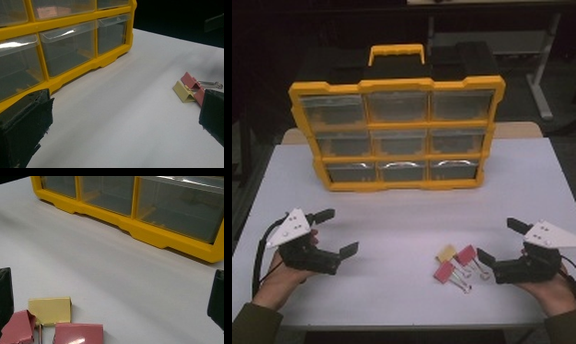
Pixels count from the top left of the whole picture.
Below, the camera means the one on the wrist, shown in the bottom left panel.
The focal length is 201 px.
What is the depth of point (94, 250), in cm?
29.3
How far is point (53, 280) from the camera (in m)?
0.246
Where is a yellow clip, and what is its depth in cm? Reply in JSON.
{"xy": [50, 311], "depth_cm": 19.5}
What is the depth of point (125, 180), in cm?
28.9
